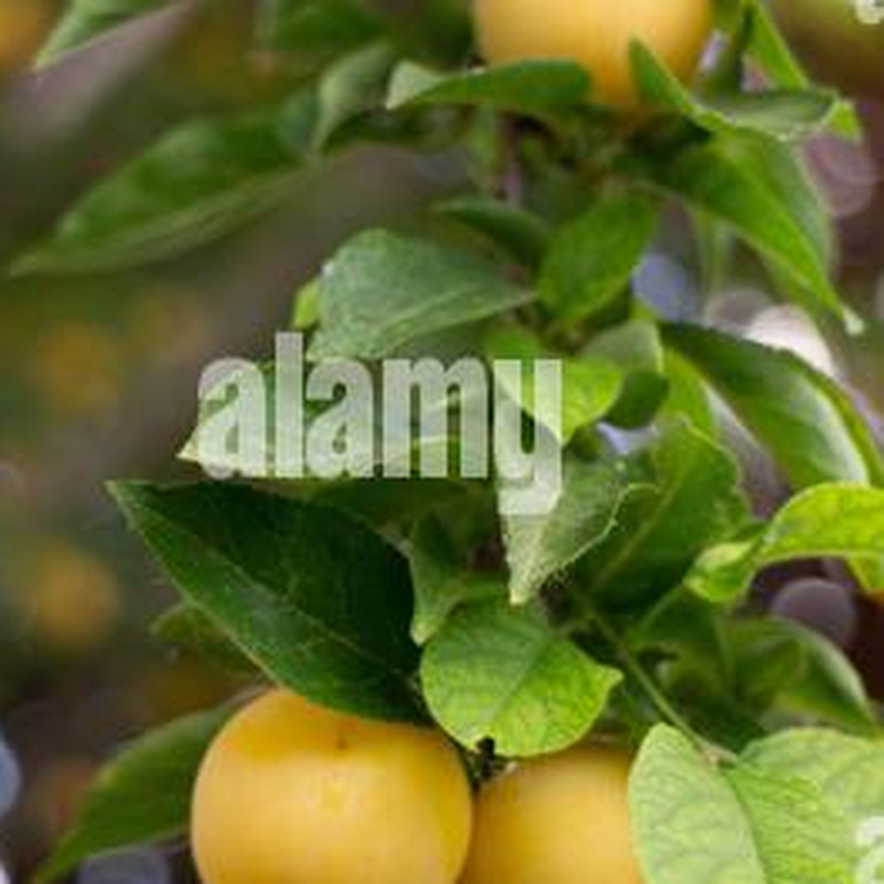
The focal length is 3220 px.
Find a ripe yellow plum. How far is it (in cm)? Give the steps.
Location: (327, 828)
Edges: (193, 811), (465, 845)
Size in the image = sqrt((465 - 193)^2 + (845 - 811)^2) = 274 px
Physical size: about 2.9 cm
Depth = focal length * physical size / size in the image = 3220 * 2.9 / 274 = 34.1 cm
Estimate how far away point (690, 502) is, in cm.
36.4
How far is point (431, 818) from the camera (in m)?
0.342
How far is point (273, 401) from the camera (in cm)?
35.0
